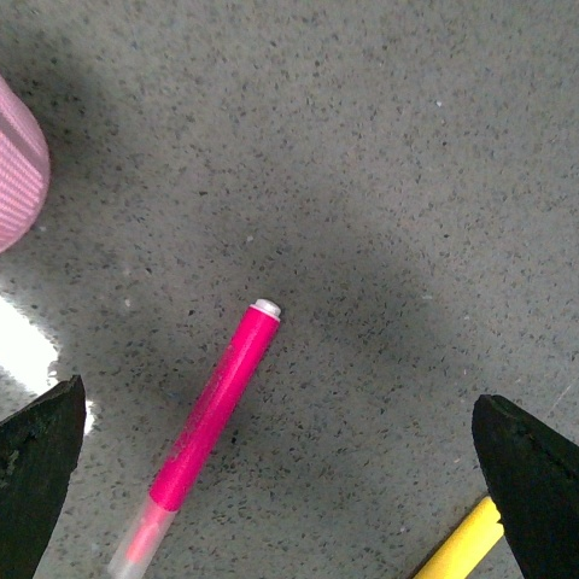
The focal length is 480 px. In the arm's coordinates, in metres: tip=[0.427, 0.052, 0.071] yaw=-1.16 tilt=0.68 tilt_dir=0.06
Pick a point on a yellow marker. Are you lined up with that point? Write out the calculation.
Yellow marker: at (480, 530)
Going straight down, the gripper lands at: (187, 373)
Offset right in the image ≈ 0.143 m
Offset up in the image ≈ -0.074 m
Image right, in the arm's axes = (cos(yaw), sin(yaw)) = (cos(-1.16), sin(-1.16)) = (0.399, -0.917)
Image up, in the arm's axes = (-sin(yaw), cos(yaw)) = (0.917, 0.399)
Move = offset right * image right + offset up * image up = 0.143 * (0.399, -0.917) + (-0.074) * (0.917, 0.399) = (-0.011, -0.161) m
New position = tip + move = (0.427, 0.052) + (-0.011, -0.161) = (0.416, -0.109) m
Length of the move = sqrt((-0.011)^2 + (-0.161)^2) = 0.161 m
Lined up (within 0.02 m)? 0.161 >= 0.02, so no
